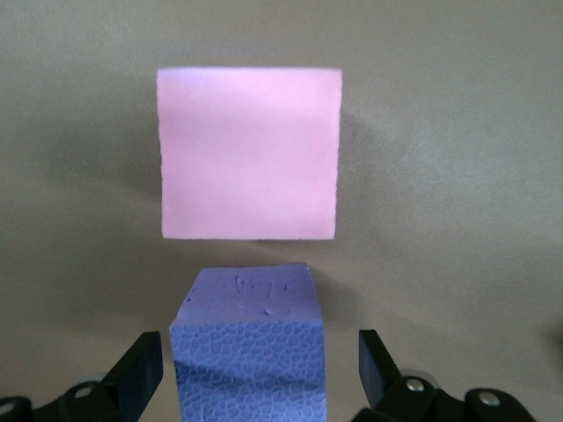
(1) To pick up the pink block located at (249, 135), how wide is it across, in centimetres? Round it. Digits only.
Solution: 6
